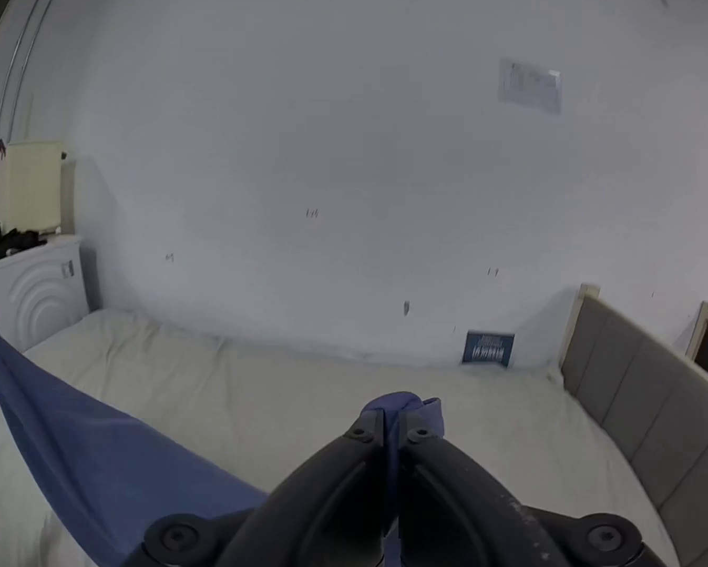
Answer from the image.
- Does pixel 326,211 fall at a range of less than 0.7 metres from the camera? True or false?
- False
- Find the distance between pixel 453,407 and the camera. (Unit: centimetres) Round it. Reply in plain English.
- Pixel 453,407 is at a depth of 73 centimetres.
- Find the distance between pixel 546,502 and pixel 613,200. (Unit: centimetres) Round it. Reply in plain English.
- distance from pixel 546,502 to pixel 613,200 is roughly 98 centimetres
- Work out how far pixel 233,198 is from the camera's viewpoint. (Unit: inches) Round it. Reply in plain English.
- The camera is separated from pixel 233,198 by 39 inches.
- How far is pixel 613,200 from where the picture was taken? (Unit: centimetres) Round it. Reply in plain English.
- Measured from the camera, pixel 613,200 is 75 centimetres away.
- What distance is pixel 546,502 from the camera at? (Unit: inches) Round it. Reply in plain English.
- Pixel 546,502 appears at a camera distance of 16 inches.
